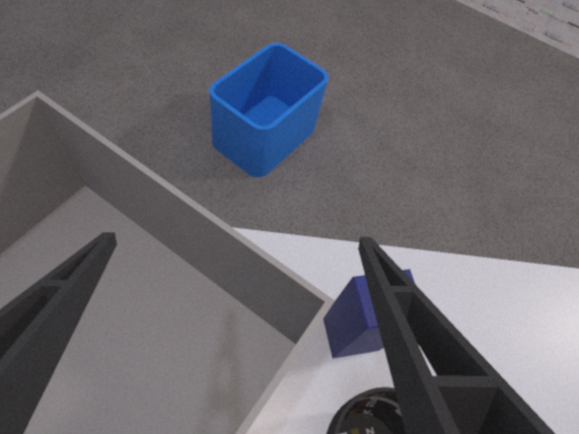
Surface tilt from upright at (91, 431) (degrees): 90
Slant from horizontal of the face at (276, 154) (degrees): 90
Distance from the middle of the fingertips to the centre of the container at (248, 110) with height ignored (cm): 18.4
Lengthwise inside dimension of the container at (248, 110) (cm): 7.8
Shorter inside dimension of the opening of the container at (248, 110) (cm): 5.4
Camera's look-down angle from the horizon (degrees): 60
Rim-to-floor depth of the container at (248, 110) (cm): 5.6
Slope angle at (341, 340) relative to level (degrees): 90
